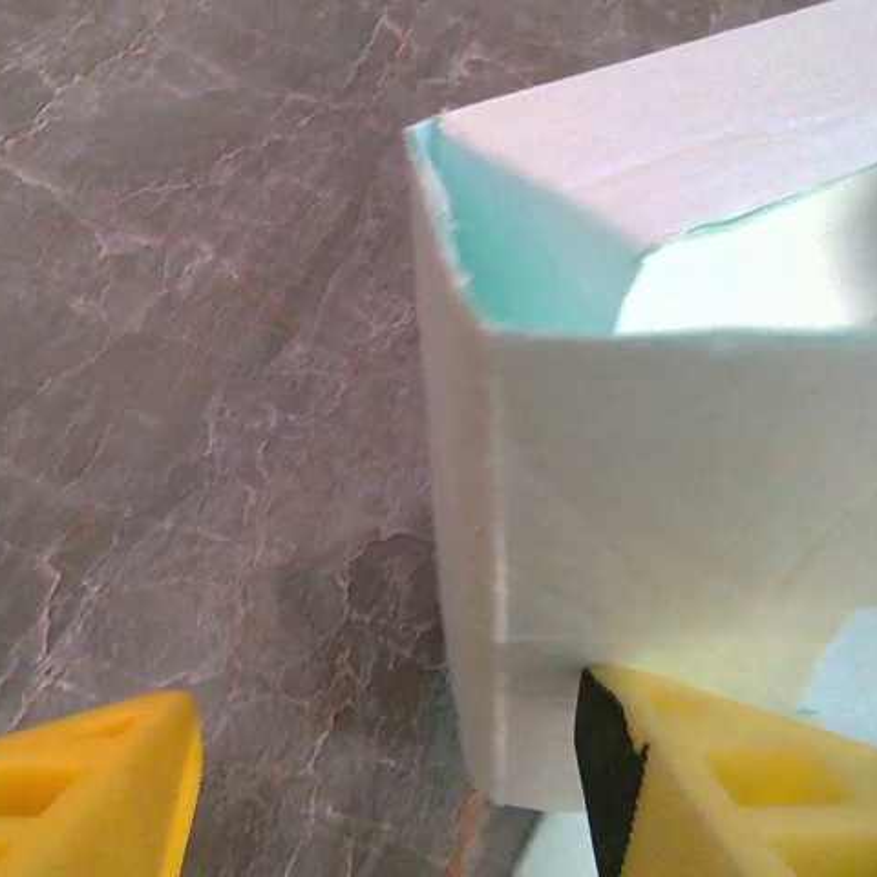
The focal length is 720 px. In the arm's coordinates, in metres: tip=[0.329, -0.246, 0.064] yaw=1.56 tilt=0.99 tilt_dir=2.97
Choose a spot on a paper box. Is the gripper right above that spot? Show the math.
Paper box: at (693, 254)
Spot straight below the gripper: (327, 752)
Offset right in the image ≈ 0.022 m
Offset up in the image ≈ 0.037 m
Image right, in the arm's axes = (cos(yaw), sin(yaw)) = (cos(1.56), sin(1.56)) = (0.011, 1.000)
Image up, in the arm's axes = (-sin(yaw), cos(yaw)) = (-1.000, 0.011)
Move = offset right * image right + offset up * image up = 0.022 * (0.011, 1.000) + 0.037 * (-1.000, 0.011) = (-0.037, 0.022) m
Target = tip + move = (0.329, -0.246) + (-0.037, 0.022) = (0.292, -0.224) m
Distance to move = sqrt((-0.037)^2 + 0.022^2) = 0.043 m
Lined up (within 0.02 m)? 0.043 >= 0.02, so no
